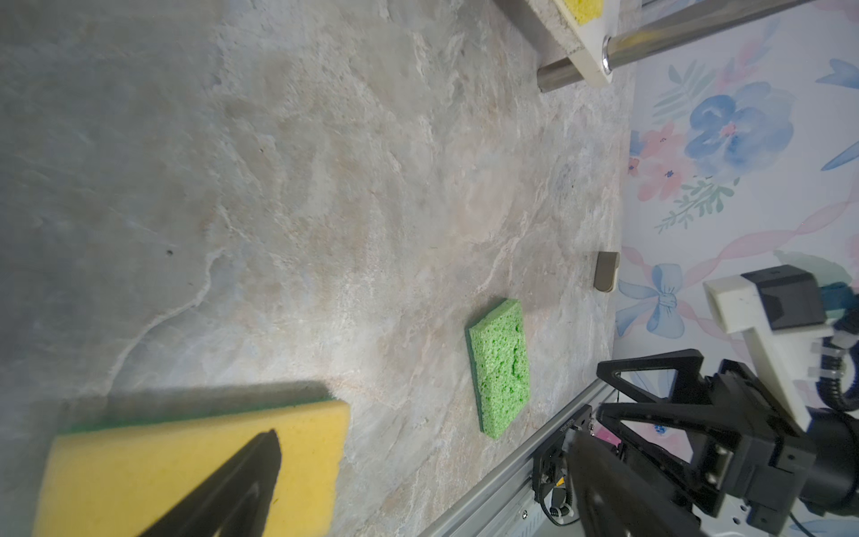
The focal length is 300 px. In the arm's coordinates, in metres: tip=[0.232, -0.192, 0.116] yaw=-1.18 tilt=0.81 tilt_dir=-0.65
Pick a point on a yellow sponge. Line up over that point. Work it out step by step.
Yellow sponge: at (117, 474)
Where the gripper would land: (293, 358)
Gap right in the image ≈ -0.071 m
Gap up in the image ≈ -0.018 m
Image right, in the arm's axes = (cos(yaw), sin(yaw)) = (cos(-1.18), sin(-1.18)) = (0.381, -0.925)
Image up, in the arm's axes = (-sin(yaw), cos(yaw)) = (0.925, 0.381)
Move = gap right × image right + gap up × image up = -0.071 × (0.381, -0.925) + (-0.018) × (0.925, 0.381) = (-0.044, 0.059) m
Goal = tip + move = (0.232, -0.192) + (-0.044, 0.059) = (0.188, -0.133) m
Distance to move = √((-0.044)² + 0.059²) = 0.074 m
Lined up before the move (within 0.02 m)? 0.074 ≥ 0.02, so no
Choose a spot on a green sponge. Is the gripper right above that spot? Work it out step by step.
Green sponge: at (499, 355)
Where the gripper would land: (293, 358)
Gap right in the image ≈ 0.188 m
Gap up in the image ≈ -0.039 m
Image right, in the arm's axes = (cos(yaw), sin(yaw)) = (cos(-1.18), sin(-1.18)) = (0.381, -0.925)
Image up, in the arm's axes = (-sin(yaw), cos(yaw)) = (0.925, 0.381)
Move = gap right × image right + gap up × image up = 0.188 × (0.381, -0.925) + (-0.039) × (0.925, 0.381) = (0.036, -0.189) m
Goal = tip + move = (0.232, -0.192) + (0.036, -0.189) = (0.268, -0.381) m
Distance to move = √(0.036² + (-0.189)²) = 0.192 m
Lined up (within 0.02 m)? 0.192 ≥ 0.02, so no
